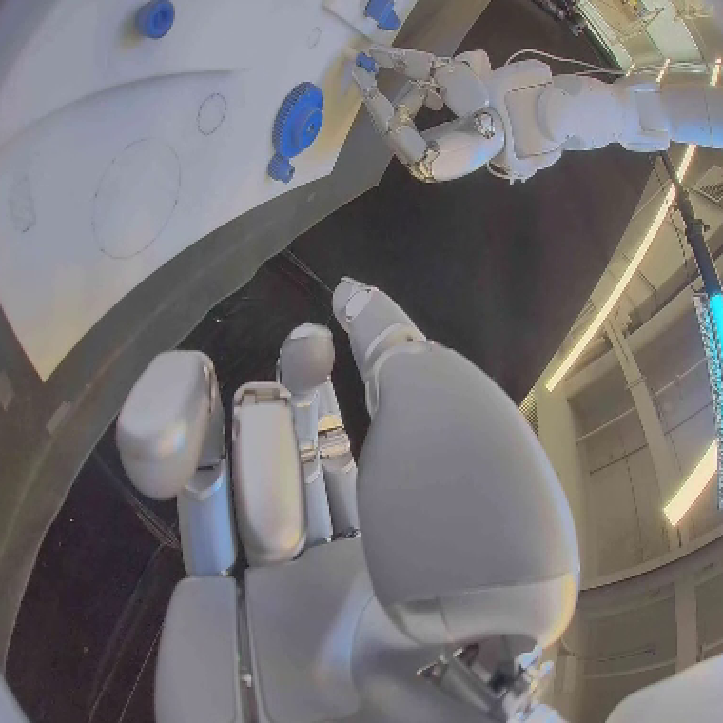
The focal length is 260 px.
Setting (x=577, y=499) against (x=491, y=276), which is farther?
(x=577, y=499)

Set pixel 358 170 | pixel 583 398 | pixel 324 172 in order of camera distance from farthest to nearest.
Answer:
pixel 583 398 → pixel 358 170 → pixel 324 172

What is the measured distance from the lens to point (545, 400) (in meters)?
1.927

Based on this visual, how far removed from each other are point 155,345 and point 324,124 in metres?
0.269

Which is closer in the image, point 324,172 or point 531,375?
point 324,172

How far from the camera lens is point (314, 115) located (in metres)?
0.202

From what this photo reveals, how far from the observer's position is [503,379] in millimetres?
1125

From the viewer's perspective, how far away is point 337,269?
0.964 m

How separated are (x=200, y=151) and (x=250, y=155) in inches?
2.25

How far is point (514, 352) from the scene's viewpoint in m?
1.048

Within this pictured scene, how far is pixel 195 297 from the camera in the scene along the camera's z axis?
0.244 m

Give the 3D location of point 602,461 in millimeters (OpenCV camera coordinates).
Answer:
(2318, 738, 1729)

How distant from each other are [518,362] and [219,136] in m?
1.249

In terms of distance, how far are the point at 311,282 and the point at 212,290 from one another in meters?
0.619

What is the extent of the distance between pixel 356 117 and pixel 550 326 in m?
1.048

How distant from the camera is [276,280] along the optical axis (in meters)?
0.763

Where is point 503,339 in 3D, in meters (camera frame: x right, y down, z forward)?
(0.620, -0.084, 1.025)

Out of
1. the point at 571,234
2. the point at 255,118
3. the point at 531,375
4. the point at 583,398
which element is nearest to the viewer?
the point at 255,118

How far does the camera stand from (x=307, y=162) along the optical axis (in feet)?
0.959

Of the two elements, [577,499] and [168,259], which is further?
[577,499]

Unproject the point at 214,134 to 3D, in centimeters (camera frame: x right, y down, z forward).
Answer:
(-10.3, -12.7, 13.8)

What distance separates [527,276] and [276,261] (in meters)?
0.915

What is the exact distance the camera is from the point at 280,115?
0.181 metres
